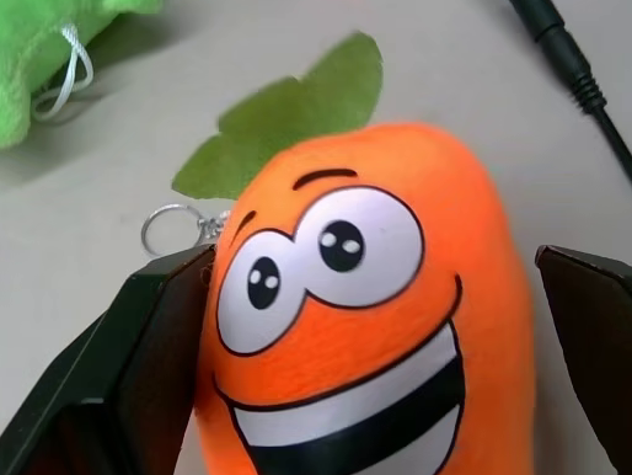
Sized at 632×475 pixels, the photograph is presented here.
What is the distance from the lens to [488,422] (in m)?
0.073

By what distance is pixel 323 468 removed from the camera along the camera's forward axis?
72 mm

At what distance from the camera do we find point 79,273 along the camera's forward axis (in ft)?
0.420

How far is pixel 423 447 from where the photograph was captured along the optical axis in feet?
0.235

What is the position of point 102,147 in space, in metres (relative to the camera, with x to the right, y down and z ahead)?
(-0.064, -0.027, 0.149)

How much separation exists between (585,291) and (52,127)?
0.511ft

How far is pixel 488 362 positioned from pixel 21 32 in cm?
15.2

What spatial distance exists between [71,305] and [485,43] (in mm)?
151

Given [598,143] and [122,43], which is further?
[122,43]

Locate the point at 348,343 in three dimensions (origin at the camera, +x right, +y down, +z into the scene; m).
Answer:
(0.005, 0.016, 0.074)

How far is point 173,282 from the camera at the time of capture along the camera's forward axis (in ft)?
0.263

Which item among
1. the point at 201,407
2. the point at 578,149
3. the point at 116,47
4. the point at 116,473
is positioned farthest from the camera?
the point at 116,47

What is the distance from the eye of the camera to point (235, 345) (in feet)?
0.269

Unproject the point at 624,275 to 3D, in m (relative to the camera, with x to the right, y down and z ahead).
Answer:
(0.049, 0.006, 0.075)

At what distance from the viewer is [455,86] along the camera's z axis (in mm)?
153

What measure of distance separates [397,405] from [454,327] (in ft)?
0.048

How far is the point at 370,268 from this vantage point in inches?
3.09

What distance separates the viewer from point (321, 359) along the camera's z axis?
74 mm

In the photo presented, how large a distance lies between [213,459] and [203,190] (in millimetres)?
73

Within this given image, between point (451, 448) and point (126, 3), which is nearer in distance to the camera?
point (451, 448)

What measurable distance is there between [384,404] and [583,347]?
0.039 m

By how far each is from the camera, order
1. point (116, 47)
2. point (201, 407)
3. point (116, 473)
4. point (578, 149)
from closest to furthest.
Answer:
point (116, 473) < point (201, 407) < point (578, 149) < point (116, 47)

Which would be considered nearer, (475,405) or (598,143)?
(475,405)
